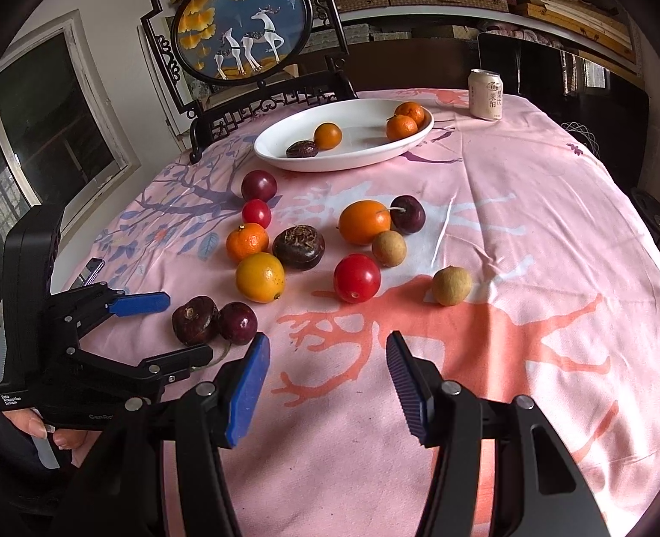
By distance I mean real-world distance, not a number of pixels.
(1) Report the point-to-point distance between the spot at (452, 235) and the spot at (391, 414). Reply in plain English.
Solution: The 3D distance between the spot at (452, 235) and the spot at (391, 414) comes to 14.3 centimetres.
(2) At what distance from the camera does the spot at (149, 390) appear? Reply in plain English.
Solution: From the lens, the spot at (149, 390) is about 10.7 centimetres away.
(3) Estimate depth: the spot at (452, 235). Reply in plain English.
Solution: The spot at (452, 235) lies at roughly 19.5 centimetres from the camera.
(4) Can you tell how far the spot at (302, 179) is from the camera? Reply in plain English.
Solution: The range from the camera to the spot at (302, 179) is 30.4 centimetres.
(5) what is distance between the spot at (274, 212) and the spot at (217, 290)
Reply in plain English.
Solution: The estimated distance from the spot at (217, 290) to the spot at (274, 212) is 10.3 centimetres.
